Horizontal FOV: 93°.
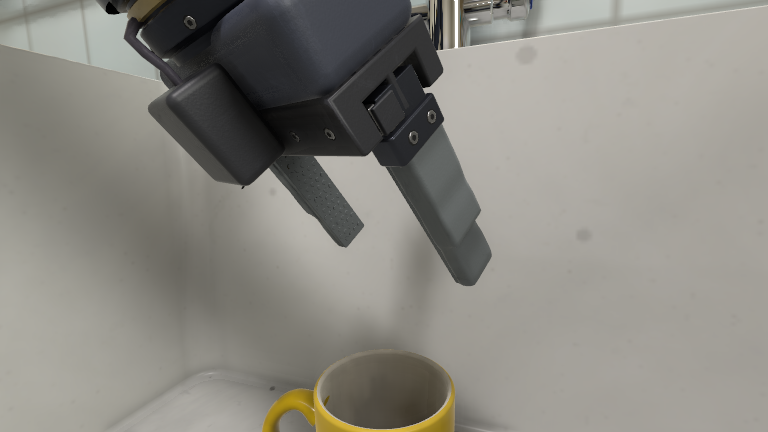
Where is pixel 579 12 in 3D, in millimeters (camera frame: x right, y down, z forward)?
(191, -199, 356)

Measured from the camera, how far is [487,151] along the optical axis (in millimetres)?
284

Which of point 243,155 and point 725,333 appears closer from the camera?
point 243,155

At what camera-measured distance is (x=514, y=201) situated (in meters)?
0.279

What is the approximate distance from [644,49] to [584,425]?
273 mm

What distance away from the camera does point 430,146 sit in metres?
0.122

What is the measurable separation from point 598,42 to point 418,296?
0.232 metres

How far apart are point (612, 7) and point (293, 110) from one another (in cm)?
37.9

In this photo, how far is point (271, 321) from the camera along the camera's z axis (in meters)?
0.368

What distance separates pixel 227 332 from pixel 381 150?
35.3 cm

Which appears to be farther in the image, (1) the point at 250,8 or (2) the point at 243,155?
(2) the point at 243,155

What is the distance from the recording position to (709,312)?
0.795 ft

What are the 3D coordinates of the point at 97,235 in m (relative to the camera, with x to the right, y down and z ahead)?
(-0.240, 0.016, 0.304)

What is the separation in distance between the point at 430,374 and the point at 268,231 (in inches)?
8.38

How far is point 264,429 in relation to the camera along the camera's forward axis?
21.6cm

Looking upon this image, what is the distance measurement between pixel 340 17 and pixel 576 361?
0.286 metres

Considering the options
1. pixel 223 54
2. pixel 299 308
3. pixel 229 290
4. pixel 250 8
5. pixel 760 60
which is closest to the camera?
pixel 250 8

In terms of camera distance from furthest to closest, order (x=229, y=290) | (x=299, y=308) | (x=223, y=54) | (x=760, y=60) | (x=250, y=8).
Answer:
(x=229, y=290) → (x=299, y=308) → (x=760, y=60) → (x=223, y=54) → (x=250, y=8)

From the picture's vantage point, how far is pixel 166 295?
1.185ft

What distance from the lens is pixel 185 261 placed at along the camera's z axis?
380mm

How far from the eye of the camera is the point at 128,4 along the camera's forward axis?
0.108 meters

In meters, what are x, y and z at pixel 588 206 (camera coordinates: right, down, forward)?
(0.148, -0.007, 0.262)
